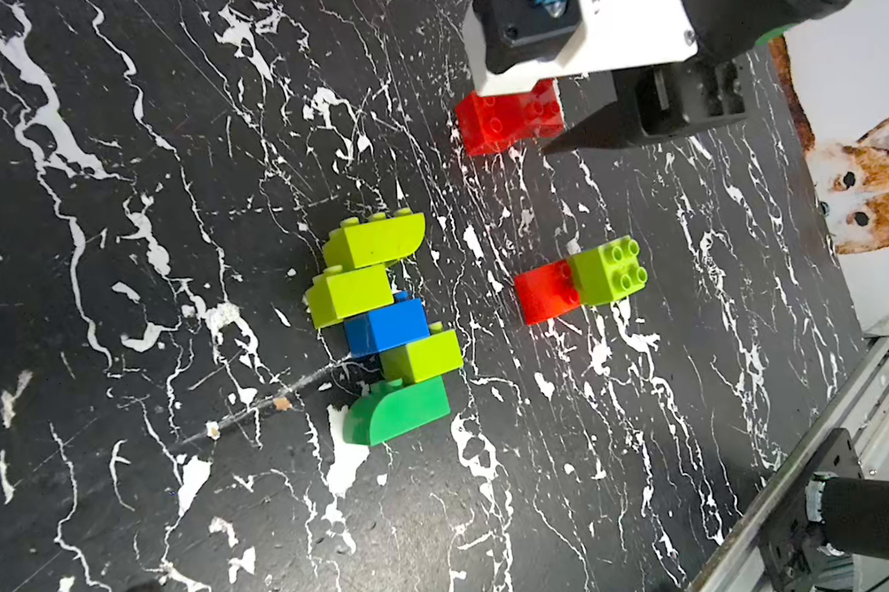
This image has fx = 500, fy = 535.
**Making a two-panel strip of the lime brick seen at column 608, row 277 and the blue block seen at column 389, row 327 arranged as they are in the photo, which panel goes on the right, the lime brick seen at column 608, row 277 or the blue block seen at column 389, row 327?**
the lime brick

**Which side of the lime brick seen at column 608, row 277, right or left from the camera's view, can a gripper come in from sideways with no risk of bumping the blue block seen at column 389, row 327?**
right

